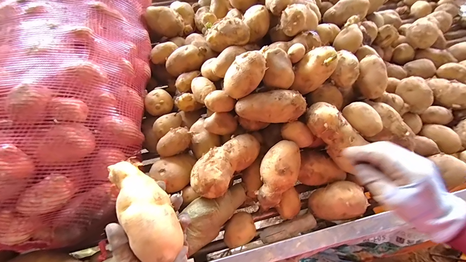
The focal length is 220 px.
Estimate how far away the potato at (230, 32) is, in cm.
43.2
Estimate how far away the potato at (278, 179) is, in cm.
40.0
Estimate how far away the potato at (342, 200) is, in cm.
40.3
